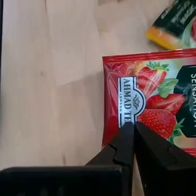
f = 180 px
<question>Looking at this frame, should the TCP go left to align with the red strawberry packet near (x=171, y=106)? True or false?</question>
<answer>false</answer>
